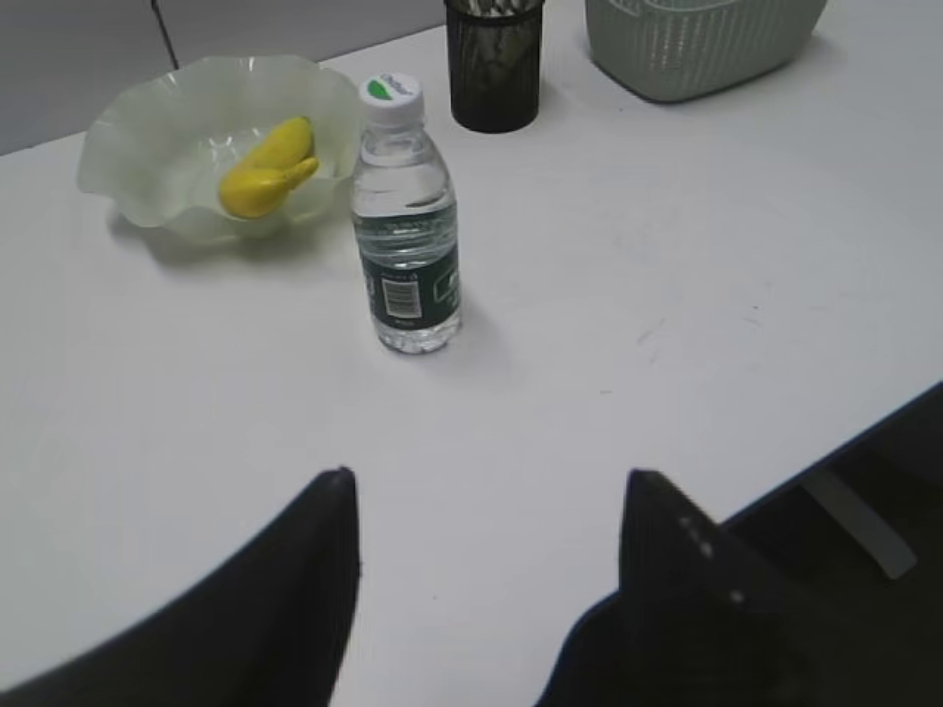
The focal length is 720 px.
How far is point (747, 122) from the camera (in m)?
0.622
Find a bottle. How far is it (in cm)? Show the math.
Pixel: (408, 237)
Edge pixels: (353, 215), (457, 211)
Apparent span = sqrt((457 - 353)**2 + (215 - 211)**2) = 104 px
Real span ~ 5.7 cm
Depth = focal length * real span / apparent span = 720 * 5.7 / 104 = 39.5 cm
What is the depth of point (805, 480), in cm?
40.0
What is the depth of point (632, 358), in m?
0.455
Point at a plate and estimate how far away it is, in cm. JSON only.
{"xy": [125, 155], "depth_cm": 55.9}
